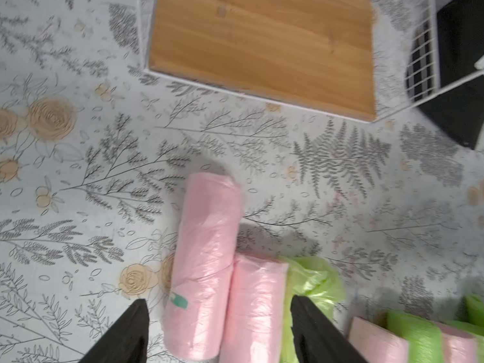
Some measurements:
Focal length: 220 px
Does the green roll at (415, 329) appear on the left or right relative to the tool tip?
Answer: right
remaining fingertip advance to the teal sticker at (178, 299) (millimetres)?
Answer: 57
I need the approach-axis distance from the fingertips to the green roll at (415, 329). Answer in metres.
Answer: 0.078
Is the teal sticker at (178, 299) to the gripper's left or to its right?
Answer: left
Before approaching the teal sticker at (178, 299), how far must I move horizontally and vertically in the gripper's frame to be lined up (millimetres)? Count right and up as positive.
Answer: [-32, -72]
